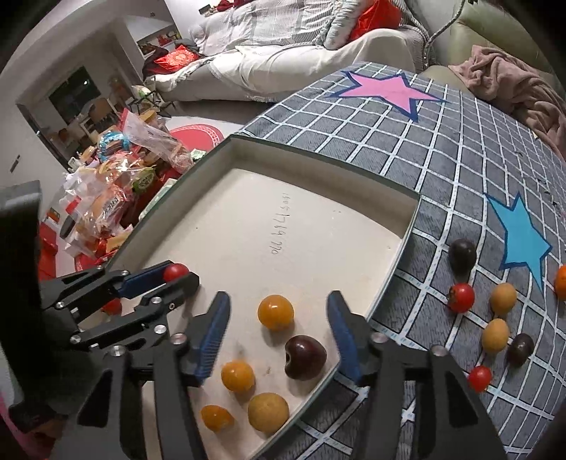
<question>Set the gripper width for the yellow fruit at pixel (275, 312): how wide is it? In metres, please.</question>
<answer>Approx. 0.025 metres.</answer>
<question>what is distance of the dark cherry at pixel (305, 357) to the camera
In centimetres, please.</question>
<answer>Approx. 11.1 centimetres.</answer>
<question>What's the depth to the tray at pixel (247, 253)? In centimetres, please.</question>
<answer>Approx. 18.0 centimetres.</answer>
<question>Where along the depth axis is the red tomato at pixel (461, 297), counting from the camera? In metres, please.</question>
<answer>Approx. 0.107 metres.</answer>
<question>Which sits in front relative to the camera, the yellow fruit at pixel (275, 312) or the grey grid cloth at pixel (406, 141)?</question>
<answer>The yellow fruit.</answer>
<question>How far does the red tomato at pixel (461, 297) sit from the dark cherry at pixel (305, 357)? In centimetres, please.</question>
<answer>Approx. 11.5 centimetres.</answer>
